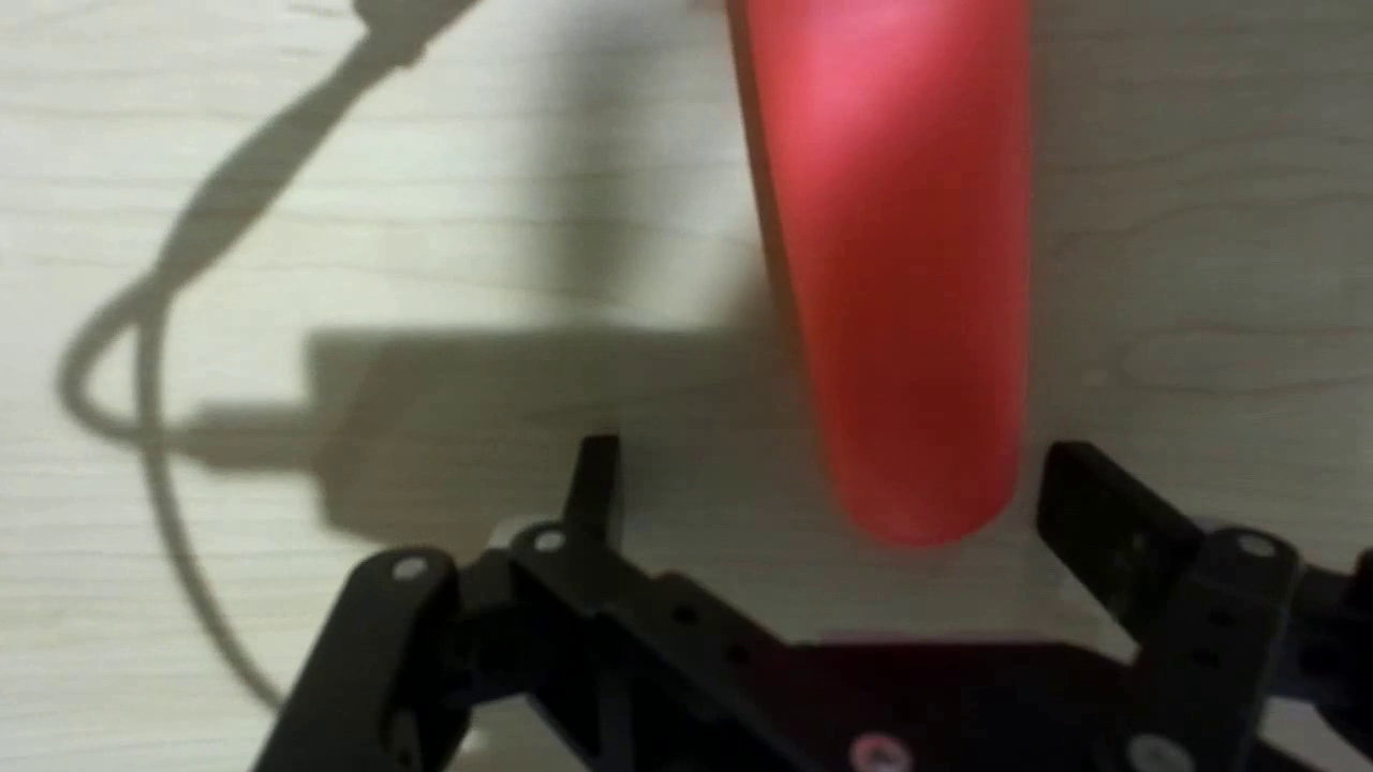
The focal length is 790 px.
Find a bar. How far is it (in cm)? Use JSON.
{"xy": [911, 268], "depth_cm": 12.4}
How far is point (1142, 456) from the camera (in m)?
0.159
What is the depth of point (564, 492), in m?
0.164
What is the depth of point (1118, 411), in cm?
15.6
